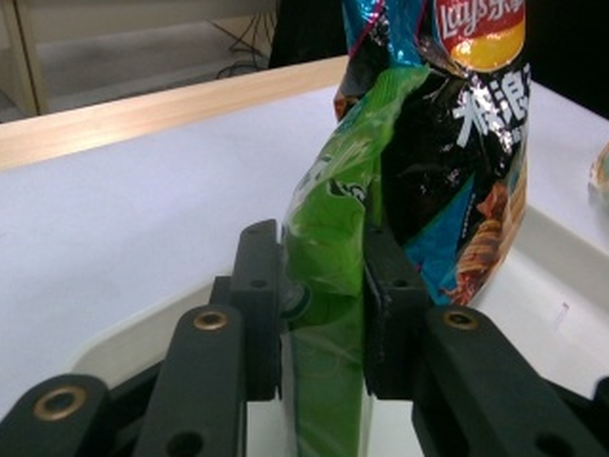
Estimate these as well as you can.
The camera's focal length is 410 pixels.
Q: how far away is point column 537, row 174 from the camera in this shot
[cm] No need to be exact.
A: 43 cm
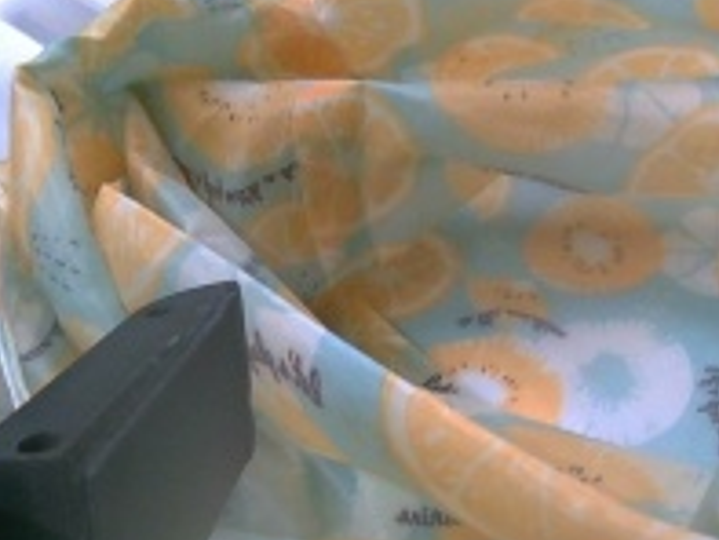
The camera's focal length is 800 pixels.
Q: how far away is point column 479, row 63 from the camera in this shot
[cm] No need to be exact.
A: 22 cm
